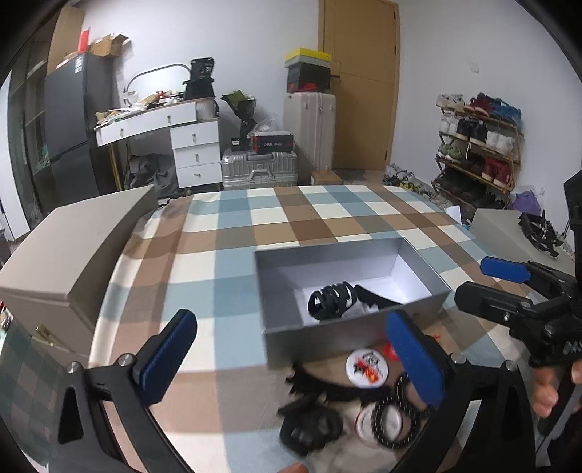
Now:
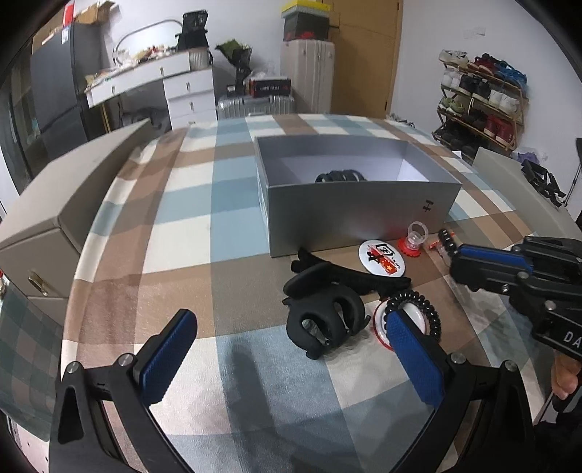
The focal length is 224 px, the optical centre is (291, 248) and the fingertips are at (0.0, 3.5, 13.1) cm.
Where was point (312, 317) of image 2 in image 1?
[300, 428]
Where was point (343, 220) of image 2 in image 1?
[334, 340]
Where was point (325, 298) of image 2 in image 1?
[311, 417]
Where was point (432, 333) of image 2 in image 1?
[410, 433]
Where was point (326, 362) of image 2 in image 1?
[312, 458]
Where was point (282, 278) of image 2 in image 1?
[277, 390]
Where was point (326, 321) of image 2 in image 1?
[310, 435]
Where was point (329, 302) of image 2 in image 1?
[314, 421]
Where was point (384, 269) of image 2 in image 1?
[367, 380]
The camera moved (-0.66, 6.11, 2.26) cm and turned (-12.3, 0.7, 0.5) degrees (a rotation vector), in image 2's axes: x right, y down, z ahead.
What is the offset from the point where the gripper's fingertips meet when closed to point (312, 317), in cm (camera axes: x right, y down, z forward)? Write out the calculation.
In image 1: (300, 428)
Lens distortion: too large to triangulate
Depth by eye: about 12.0 cm
Right of the camera = (x - centre x) * depth / focal length = (312 - 291) * 12.0 / 224 = 1.1 cm
Down from the camera = (y - centre y) * depth / focal length = (317 - 248) * 12.0 / 224 = 3.7 cm
Offset = (right, down, depth) - fingertips = (1.1, 3.7, 12.0) - (0.0, 3.5, 13.1) = (1.1, 0.2, -1.1) cm
Between the fingers? yes
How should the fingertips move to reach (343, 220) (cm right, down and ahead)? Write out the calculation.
In image 1: (334, 340)
Lens distortion: too large to triangulate
Depth by eye: about 16.4 cm
Right of the camera = (x - centre x) * depth / focal length = (343 - 291) * 16.4 / 224 = 3.8 cm
Down from the camera = (y - centre y) * depth / focal length = (220 - 248) * 16.4 / 224 = -2.0 cm
Offset = (right, down, depth) - fingertips = (3.8, -2.0, 16.4) - (0.0, 3.5, 13.1) = (3.8, -5.5, 3.3) cm
Between the fingers? no
